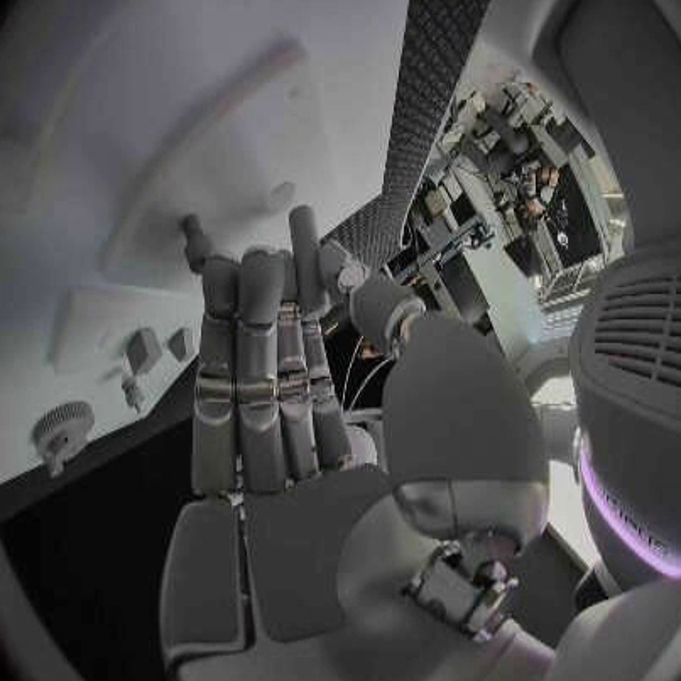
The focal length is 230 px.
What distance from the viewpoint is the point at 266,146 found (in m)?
0.082

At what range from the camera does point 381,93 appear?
92mm

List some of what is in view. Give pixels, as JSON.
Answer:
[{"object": "board", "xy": [114, 119]}]

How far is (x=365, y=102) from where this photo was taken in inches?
3.67

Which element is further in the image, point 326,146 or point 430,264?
point 430,264

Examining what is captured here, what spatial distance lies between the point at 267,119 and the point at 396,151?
0.131m

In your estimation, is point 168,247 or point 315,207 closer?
point 168,247

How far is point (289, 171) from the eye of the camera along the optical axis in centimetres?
10.7

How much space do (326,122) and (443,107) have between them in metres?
0.118

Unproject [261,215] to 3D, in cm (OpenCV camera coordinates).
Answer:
(-4.7, -5.8, 12.1)

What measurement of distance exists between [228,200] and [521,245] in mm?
3346

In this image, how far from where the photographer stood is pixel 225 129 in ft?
0.209

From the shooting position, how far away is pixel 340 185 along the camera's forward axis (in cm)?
15.3

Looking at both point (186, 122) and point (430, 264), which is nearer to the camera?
point (186, 122)

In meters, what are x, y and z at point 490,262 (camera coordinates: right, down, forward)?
(2.204, -0.919, 2.793)

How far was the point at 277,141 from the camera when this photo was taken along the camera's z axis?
8.4cm

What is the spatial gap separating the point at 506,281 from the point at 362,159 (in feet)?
12.082

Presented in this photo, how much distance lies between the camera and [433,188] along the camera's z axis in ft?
3.963
